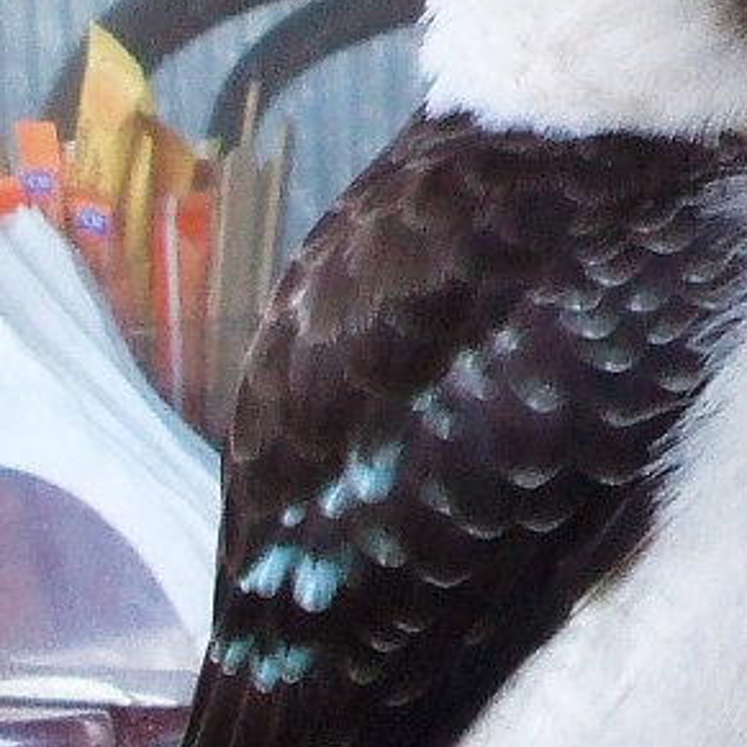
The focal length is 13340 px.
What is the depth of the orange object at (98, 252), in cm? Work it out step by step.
Opposite edges: (94, 197), (123, 332)
True span ≈ 2.3 cm
Apparent span = √((123 - 94)² + (332 - 197)²) = 138 px
Distance = focal length · true span / apparent span = 13340 · 2.3 / 138 = 222.3 cm
